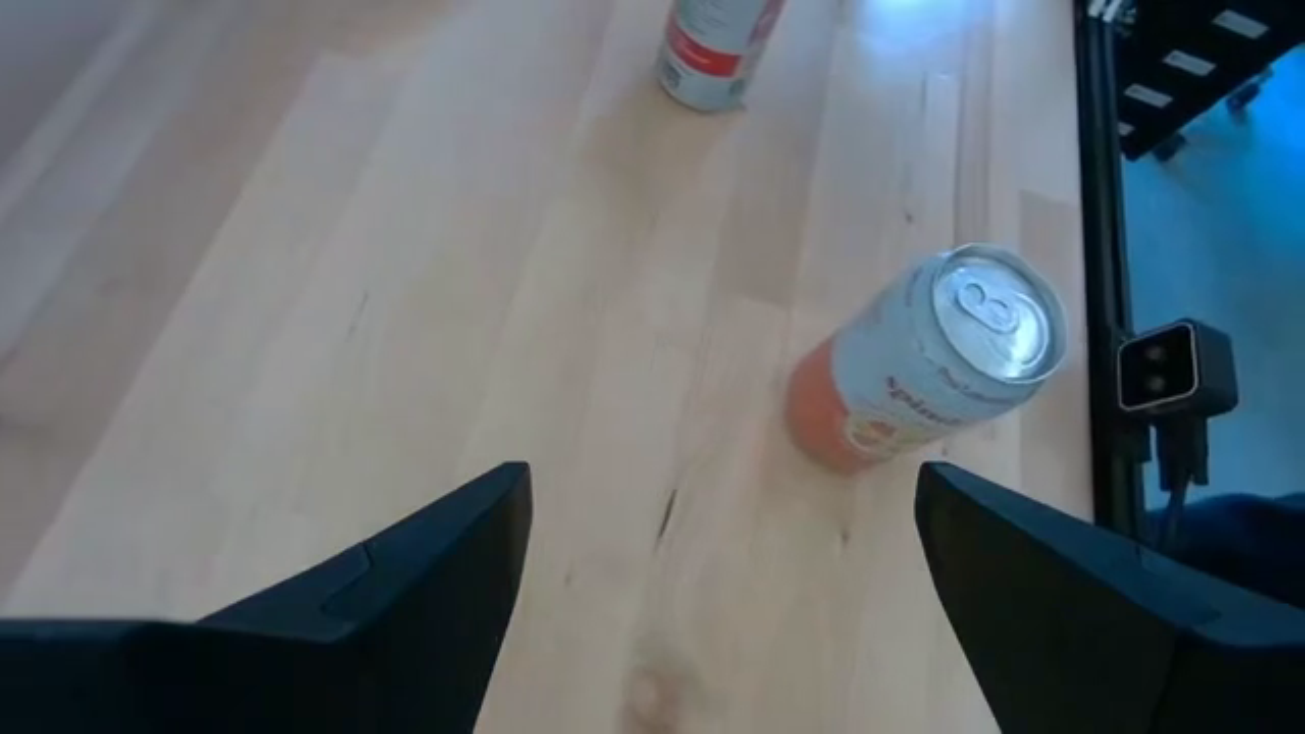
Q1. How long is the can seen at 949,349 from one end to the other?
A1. 12.8 centimeters.

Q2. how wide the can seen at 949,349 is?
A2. 5.9 centimeters.

